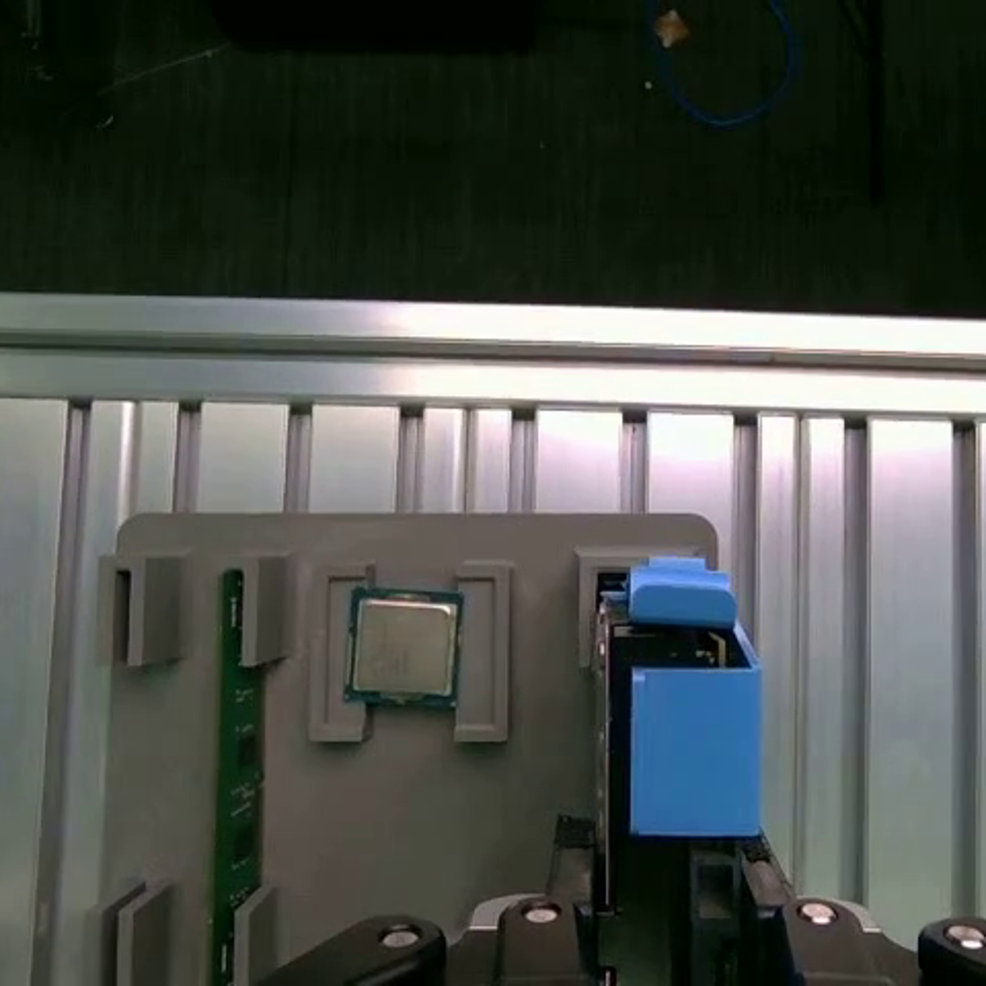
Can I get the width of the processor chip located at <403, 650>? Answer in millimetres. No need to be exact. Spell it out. Thirty-six millimetres
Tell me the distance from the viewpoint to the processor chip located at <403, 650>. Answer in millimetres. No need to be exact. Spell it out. Two hundred sixty-four millimetres
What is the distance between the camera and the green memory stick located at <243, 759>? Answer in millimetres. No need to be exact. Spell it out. Two hundred sixty-one millimetres
